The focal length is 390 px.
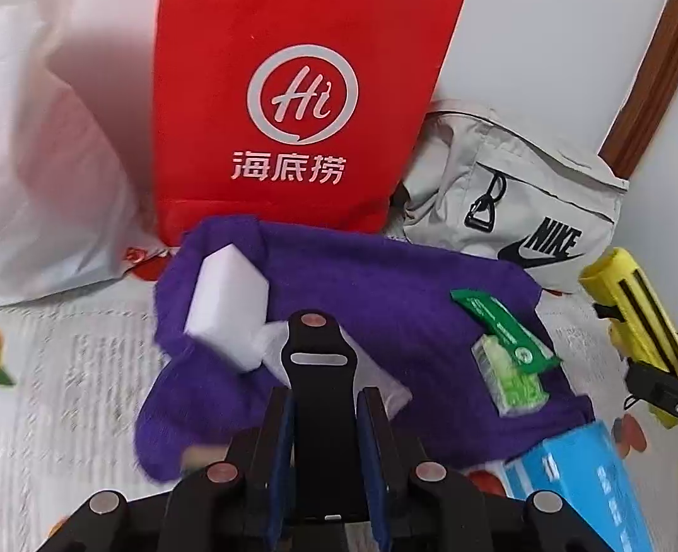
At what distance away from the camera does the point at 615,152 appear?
0.559m

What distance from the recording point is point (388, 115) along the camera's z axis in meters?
0.306

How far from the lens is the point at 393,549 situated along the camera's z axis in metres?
0.062

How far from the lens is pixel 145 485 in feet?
0.635

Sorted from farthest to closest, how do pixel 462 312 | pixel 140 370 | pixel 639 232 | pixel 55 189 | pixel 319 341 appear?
pixel 639 232, pixel 462 312, pixel 140 370, pixel 55 189, pixel 319 341

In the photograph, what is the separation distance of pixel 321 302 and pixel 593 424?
26.2 centimetres

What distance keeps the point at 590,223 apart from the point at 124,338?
0.527 meters

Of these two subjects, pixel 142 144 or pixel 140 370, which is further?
pixel 142 144

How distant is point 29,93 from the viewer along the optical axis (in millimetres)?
146

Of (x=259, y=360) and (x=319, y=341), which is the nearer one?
(x=319, y=341)

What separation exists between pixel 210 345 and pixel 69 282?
0.139 meters

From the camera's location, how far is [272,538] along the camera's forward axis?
0.204 feet

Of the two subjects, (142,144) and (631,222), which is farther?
(631,222)

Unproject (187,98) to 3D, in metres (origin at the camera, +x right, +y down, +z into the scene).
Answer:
(-0.110, -0.132, 0.249)

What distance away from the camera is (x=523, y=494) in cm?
24.2

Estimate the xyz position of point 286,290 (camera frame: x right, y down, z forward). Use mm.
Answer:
(-46, 12, 336)

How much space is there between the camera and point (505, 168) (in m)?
0.363

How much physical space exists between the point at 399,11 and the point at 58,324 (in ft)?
1.176

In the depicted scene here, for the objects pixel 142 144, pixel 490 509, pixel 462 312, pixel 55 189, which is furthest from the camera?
pixel 462 312

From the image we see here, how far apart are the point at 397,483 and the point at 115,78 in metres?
0.392

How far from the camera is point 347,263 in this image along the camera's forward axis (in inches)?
14.65

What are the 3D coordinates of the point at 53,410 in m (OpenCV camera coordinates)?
(-0.197, 0.090, 0.202)

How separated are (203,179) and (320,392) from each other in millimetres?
242
